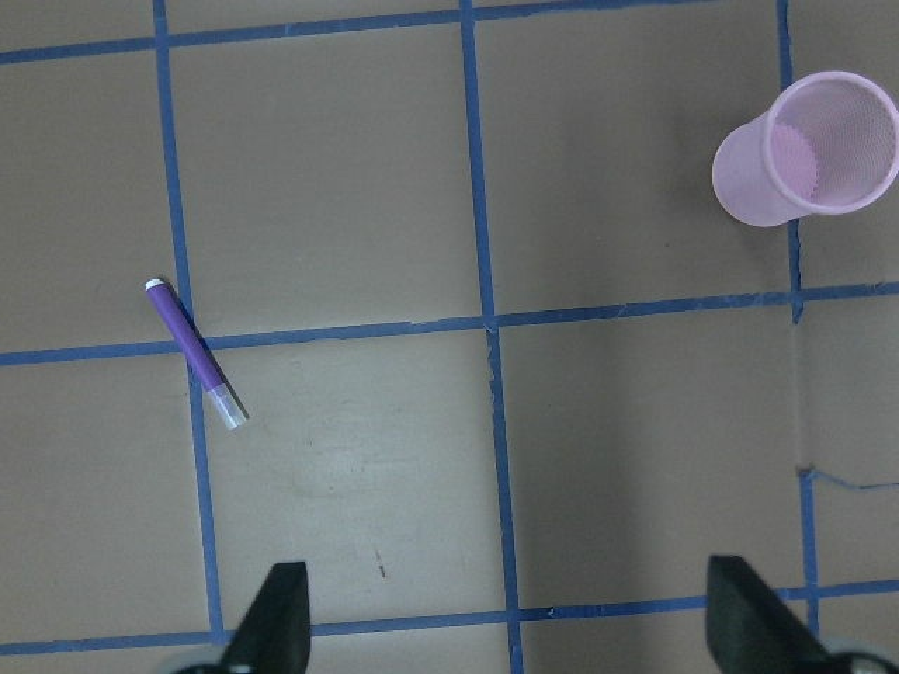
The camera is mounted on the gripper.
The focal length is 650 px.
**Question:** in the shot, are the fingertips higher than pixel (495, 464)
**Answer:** No.

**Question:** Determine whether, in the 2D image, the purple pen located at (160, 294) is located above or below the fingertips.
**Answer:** The purple pen located at (160, 294) appears above the fingertips in the 2D image.

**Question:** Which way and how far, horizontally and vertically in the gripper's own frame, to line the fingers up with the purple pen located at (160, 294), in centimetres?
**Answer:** Aligning the claw with the purple pen located at (160, 294) in the gripper's own frame takes 24.8 centimeters left and 5.3 centimeters up.

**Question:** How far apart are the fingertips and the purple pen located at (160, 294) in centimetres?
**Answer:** The gap from the gripper tips to the purple pen is around 44.4 centimeters.

